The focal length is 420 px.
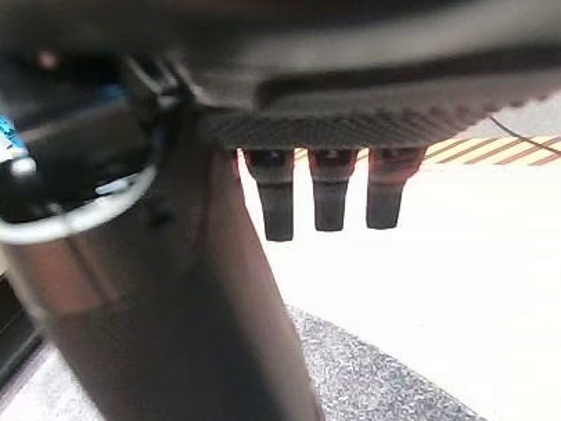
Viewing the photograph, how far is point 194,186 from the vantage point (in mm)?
57

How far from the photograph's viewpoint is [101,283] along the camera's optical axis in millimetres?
51

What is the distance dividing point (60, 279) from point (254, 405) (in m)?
0.034

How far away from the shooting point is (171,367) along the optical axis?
5.6 cm

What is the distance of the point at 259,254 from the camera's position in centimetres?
6.8

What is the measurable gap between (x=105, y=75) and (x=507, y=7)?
1.80 inches

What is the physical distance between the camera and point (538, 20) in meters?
0.049

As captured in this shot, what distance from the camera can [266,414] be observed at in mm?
64

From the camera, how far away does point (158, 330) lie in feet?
0.179

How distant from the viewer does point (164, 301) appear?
0.054 meters

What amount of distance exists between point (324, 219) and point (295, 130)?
8.7 cm

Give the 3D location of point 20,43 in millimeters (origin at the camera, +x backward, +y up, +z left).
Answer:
(-50, 18, 29)

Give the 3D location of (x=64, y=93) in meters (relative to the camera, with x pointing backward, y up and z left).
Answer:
(-0.053, 0.014, 0.026)

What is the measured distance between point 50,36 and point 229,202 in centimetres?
2.8

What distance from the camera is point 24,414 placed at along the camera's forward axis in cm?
89.4

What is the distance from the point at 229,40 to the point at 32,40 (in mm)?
21

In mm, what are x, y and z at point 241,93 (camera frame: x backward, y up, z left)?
(-55, 14, 5)

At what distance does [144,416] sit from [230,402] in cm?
1.2
